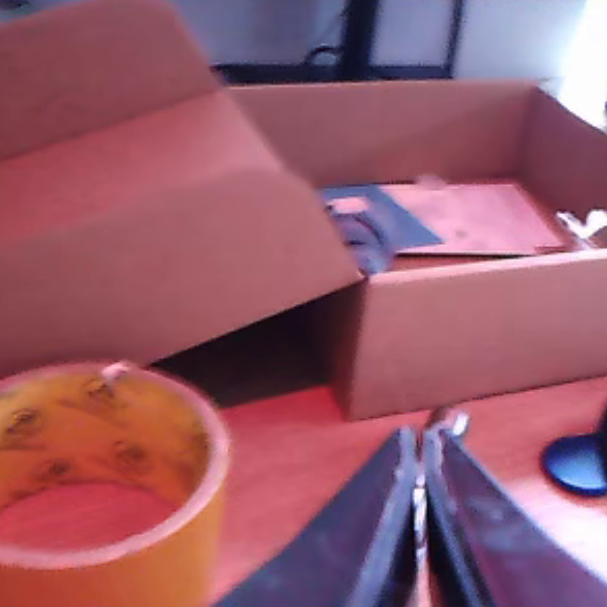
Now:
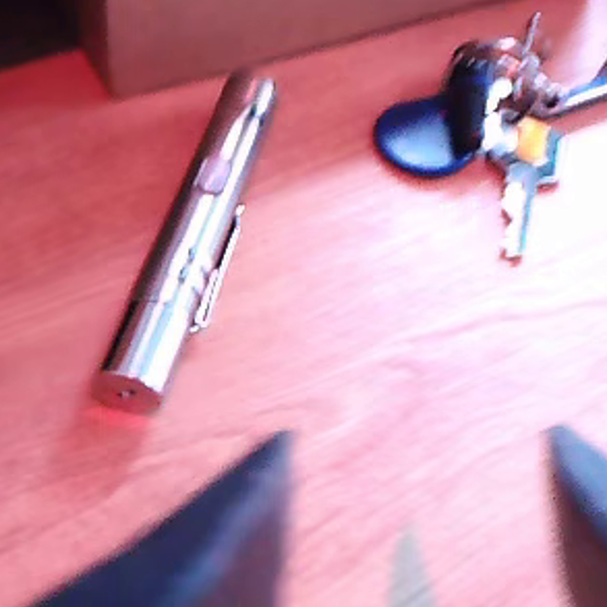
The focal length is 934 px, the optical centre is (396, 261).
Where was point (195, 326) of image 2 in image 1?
hidden
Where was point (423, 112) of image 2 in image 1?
[581, 446]
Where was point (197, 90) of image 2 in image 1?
[409, 418]
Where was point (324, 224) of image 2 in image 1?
hidden
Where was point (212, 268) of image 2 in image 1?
hidden
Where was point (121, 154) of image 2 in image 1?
[352, 460]
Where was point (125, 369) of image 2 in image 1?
hidden
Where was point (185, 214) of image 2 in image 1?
hidden
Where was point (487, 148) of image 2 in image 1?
out of view
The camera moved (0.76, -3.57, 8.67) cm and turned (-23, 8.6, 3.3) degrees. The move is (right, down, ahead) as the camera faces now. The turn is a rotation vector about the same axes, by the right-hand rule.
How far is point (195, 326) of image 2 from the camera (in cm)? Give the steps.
Match in image 1: hidden, so can't triangulate
Depth by eye ≈ 23.6 cm
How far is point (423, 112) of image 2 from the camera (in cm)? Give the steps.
Match in image 1: (581, 446)
Lens distortion: small
Without the rotation = (581, 446) rotated by (23, -8.6, -3.3) degrees = (436, 59)
Disparity in y = 59 - 112 = -53 px
Pixels from centre = 59 - 261 = -202 px
Depth = (focal length * move down - pixels from centre * move ahead) / disparity = (934 * (-3.57) - (-202) * 8.67) / (-53) = (-3334.38 - (-1751.34)) / (-53) = -1583.04 / (-53) = 29.9 cm
